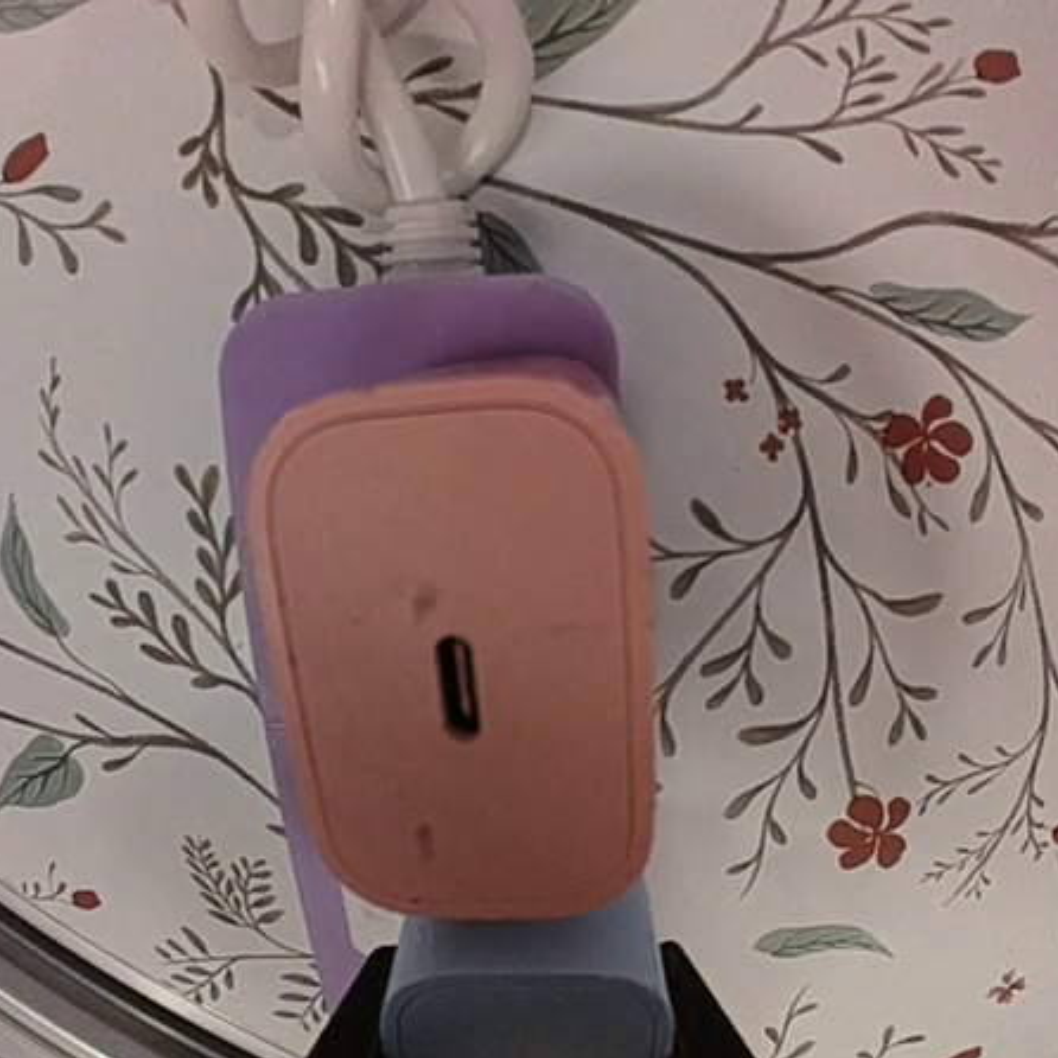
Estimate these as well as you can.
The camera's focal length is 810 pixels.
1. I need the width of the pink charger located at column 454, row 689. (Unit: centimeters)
Roughly 3.0 cm.
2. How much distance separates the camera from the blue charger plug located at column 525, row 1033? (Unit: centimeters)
Roughly 6.7 cm.
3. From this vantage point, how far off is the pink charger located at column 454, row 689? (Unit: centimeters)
Roughly 6.4 cm.
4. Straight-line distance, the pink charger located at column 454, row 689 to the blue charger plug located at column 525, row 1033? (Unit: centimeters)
Roughly 3.5 cm.
